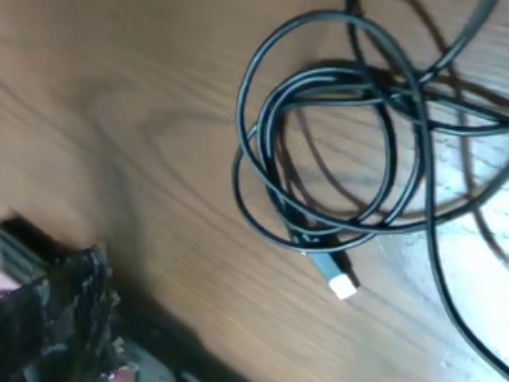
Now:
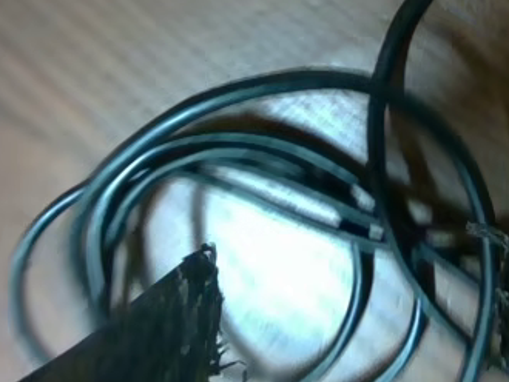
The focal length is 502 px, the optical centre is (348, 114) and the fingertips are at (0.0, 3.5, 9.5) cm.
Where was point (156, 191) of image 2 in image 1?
[283, 122]
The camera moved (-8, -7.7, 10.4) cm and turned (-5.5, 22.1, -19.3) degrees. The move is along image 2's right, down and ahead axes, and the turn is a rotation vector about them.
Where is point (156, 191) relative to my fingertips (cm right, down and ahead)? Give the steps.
Match in image 1: (283, 122)
Lens distortion: small
With the camera's turn undone = (283, 122) rotated by (5.5, -22.1, 19.3) degrees = (77, 11)
Shift in y = 11 - 191 = -180 px
Pixels from centre = 11 - 114 = -103 px
Depth = (focal length × move down - pixels from centre × move ahead) / shift = (502 × (-7.7) - (-103) × 10.4) / (-180) = (-3865.4 - (-1071.2)) / (-180) = -2794.2 / (-180) = 15.5 cm
Right of the camera = (x - centre x) × depth / focal length = (156 - 348) × 15.5 / 502 = -5.9 cm
Down from the camera = (y - centre y) × depth / focal length = (191 - 114) × 15.5 / 502 = 2.4 cm
Offset = (right, down, depth) - fingertips = (-5.9, 2.4, 15.5) - (0.0, 3.5, 9.5) = (-5.9, -1.1, 6.0) cm
Between the fingers? no
